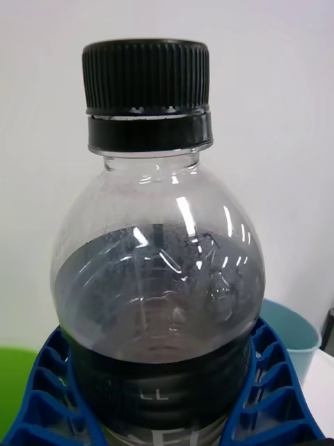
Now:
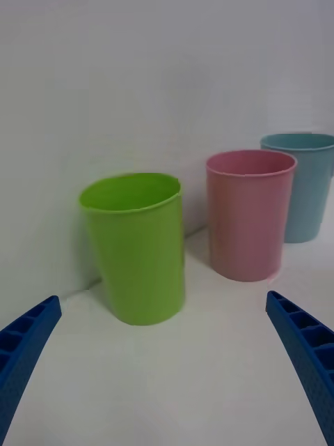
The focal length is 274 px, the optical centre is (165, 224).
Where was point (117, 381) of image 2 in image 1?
out of view
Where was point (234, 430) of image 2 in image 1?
out of view
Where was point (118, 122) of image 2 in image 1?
[10, 264]
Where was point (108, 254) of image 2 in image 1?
out of view
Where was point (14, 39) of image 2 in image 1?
out of view
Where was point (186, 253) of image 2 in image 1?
out of view
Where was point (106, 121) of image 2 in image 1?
out of view
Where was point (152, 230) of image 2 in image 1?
out of view
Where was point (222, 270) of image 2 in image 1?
out of view
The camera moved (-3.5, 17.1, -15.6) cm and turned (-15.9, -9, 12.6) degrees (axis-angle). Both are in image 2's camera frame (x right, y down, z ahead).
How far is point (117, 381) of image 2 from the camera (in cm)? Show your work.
Same point in image 1: out of view, so can't triangulate
Estimated depth ~ 38.8 cm
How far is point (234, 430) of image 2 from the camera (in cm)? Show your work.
Same point in image 1: out of view, so can't triangulate
Estimated depth ~ 31.6 cm
